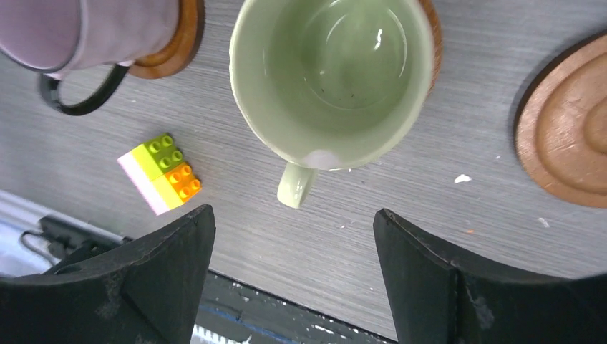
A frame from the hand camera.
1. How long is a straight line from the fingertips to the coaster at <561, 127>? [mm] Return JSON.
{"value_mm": 174}
